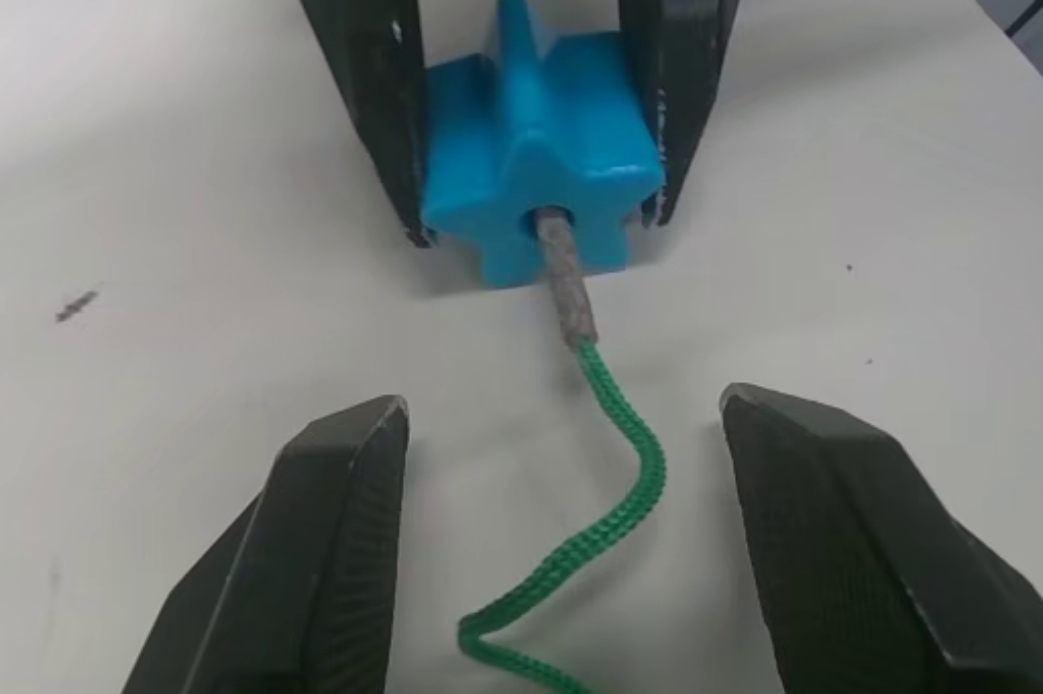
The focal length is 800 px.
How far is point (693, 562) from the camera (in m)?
0.096
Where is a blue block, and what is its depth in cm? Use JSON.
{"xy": [538, 123], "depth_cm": 9.8}
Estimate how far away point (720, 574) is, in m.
0.095
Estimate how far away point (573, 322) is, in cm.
10.5
